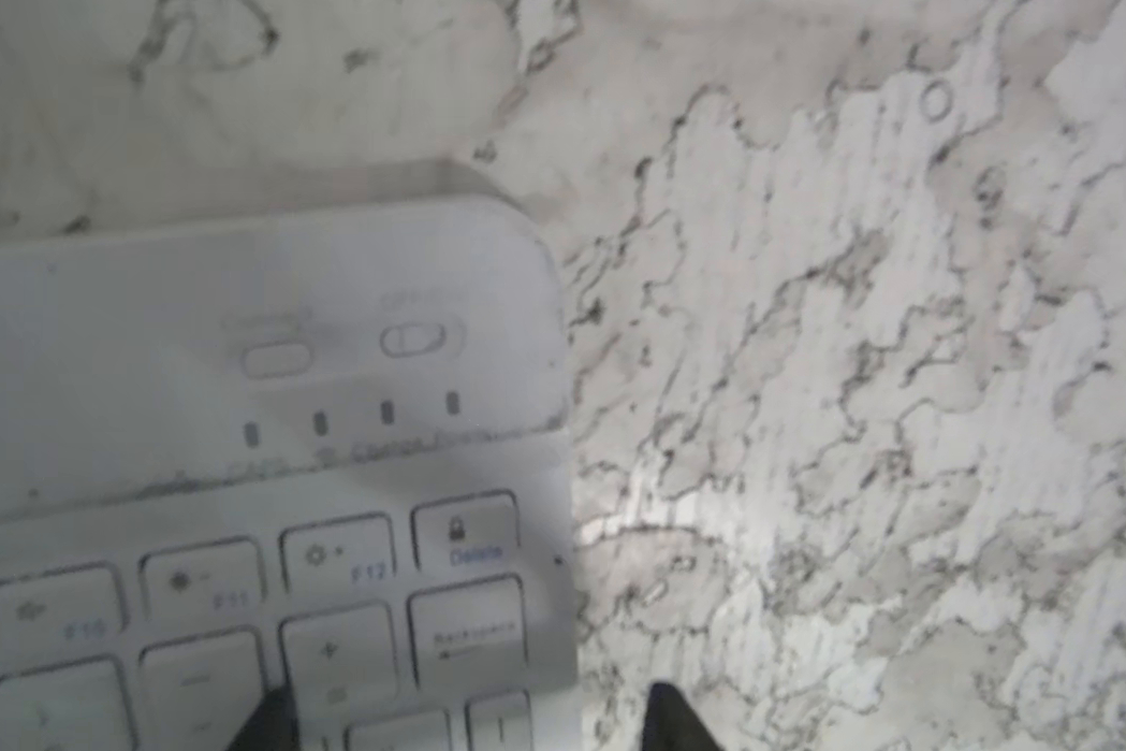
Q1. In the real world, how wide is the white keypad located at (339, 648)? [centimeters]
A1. About 1.3 centimeters.

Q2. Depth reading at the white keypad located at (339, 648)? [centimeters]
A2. About 8.9 centimeters.

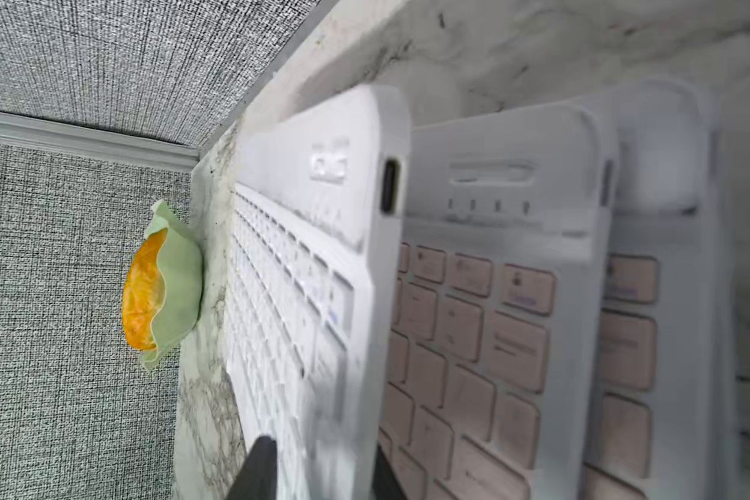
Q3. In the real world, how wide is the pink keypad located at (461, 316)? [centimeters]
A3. About 1.4 centimeters.

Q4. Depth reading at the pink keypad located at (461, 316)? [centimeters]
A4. About 11.8 centimeters.

